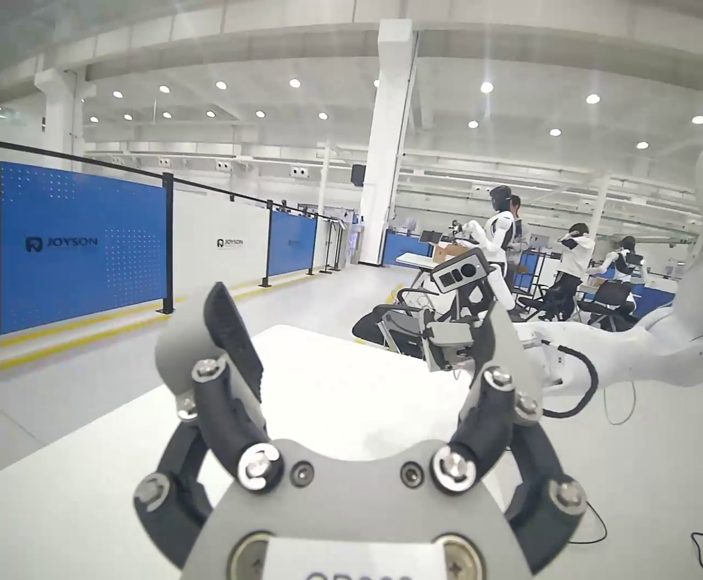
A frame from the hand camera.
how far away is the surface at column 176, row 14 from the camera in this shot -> 3.747 metres.
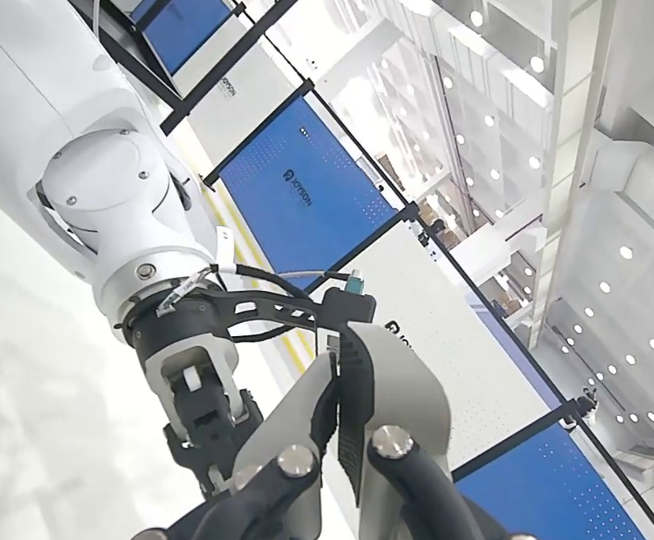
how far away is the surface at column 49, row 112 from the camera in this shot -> 0.232 metres.
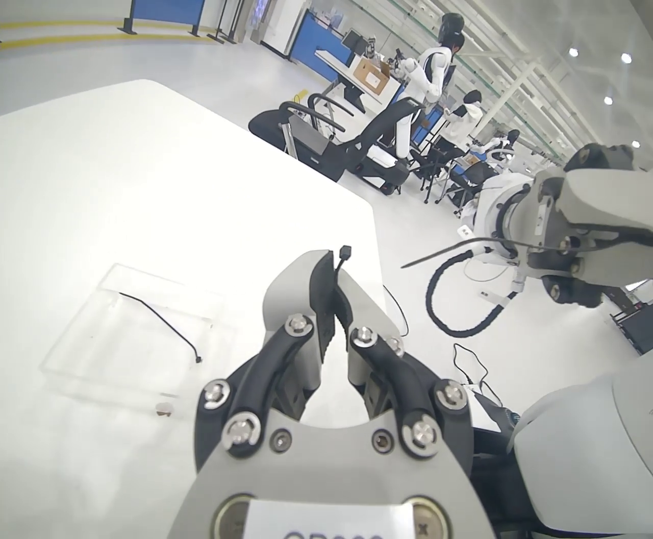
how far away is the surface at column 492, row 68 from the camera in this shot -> 4.147 metres.
